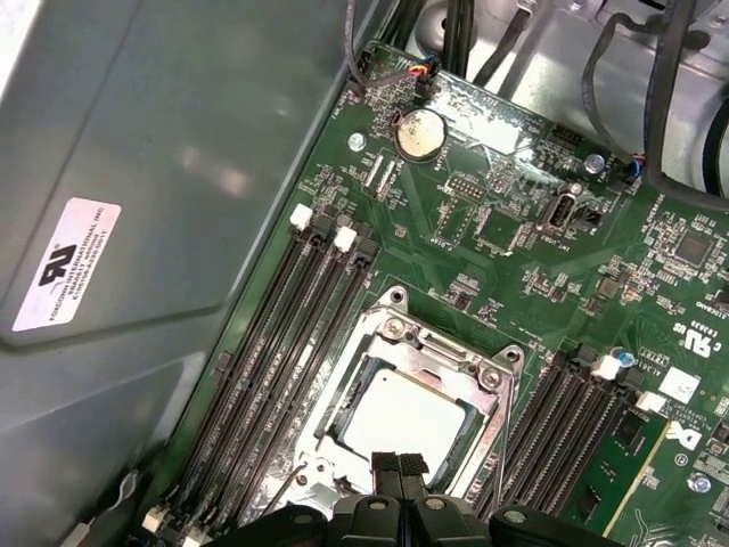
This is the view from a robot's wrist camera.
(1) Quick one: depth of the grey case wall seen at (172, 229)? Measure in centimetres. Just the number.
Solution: 12.8
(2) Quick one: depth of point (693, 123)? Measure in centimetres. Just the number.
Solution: 19.6
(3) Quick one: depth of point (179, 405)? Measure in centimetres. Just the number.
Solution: 20.7
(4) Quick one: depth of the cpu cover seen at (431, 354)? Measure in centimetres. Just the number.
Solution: 19.1
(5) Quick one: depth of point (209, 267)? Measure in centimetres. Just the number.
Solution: 16.5
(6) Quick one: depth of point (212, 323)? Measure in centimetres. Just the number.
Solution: 19.3
